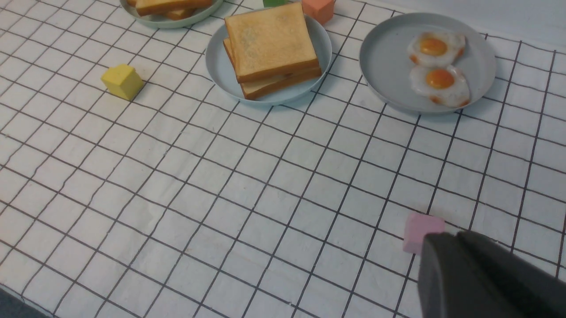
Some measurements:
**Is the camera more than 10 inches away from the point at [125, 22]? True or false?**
true

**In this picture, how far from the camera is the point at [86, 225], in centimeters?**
49.4 centimeters

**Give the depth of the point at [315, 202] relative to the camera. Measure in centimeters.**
49.0 centimeters

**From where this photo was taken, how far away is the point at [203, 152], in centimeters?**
53.6 centimeters

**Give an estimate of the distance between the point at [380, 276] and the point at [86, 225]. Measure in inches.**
14.0 inches

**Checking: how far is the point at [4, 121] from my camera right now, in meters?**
0.583 meters

